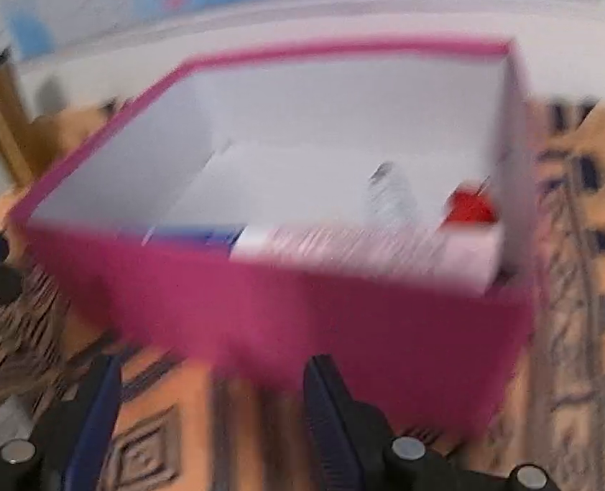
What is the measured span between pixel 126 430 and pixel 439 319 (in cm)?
18.5

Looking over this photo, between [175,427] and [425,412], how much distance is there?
5.26 inches

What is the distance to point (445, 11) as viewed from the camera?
1.039ft

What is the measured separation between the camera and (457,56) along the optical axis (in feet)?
0.975

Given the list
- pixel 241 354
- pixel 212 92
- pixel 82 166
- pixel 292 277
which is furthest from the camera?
pixel 212 92

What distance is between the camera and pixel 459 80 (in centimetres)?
31.0

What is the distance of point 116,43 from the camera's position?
1.565 ft

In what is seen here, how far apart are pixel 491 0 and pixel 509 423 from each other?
0.301 meters

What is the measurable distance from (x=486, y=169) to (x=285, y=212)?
17.0 centimetres

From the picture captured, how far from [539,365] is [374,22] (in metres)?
0.296

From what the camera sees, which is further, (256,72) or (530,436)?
(256,72)

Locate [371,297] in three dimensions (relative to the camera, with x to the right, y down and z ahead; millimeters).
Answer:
(24, 17, 150)

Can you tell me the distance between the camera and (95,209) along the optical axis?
0.311 meters

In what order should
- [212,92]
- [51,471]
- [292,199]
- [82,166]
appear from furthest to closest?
[212,92] → [292,199] → [82,166] → [51,471]

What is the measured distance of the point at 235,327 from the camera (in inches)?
7.91

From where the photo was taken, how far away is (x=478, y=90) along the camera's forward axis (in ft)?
1.015

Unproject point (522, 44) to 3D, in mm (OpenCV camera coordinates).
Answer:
(188, -160, 304)

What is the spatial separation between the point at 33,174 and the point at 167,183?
282 millimetres

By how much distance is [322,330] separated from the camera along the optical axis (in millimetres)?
174

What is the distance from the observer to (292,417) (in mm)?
221

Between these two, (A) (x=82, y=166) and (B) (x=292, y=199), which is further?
(B) (x=292, y=199)

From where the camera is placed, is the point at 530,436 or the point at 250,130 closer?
the point at 530,436

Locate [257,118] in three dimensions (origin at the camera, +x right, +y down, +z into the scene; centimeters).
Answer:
(-4.0, -12.1, 41.0)
